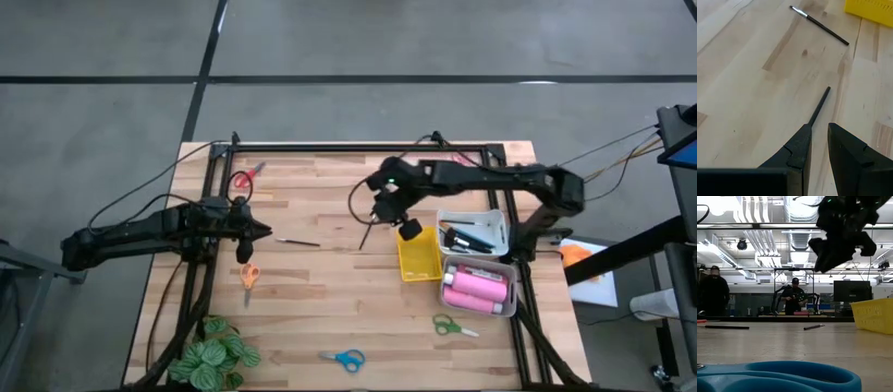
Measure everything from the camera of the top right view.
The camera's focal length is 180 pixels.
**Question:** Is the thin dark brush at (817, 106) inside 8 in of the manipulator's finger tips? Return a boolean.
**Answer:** True

